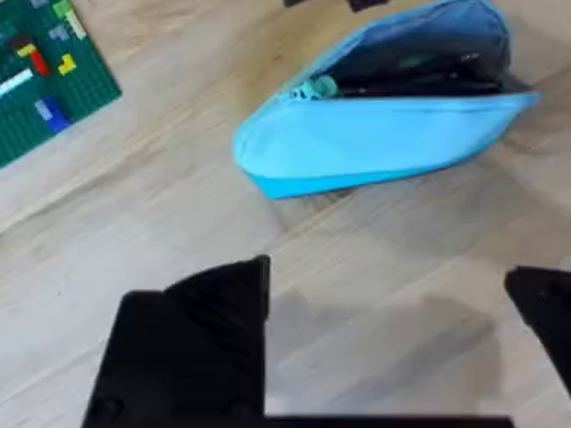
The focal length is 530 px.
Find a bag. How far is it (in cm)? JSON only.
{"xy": [392, 101], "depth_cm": 36.9}
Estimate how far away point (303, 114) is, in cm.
38.3
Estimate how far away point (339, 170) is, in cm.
43.0
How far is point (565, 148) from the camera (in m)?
0.45
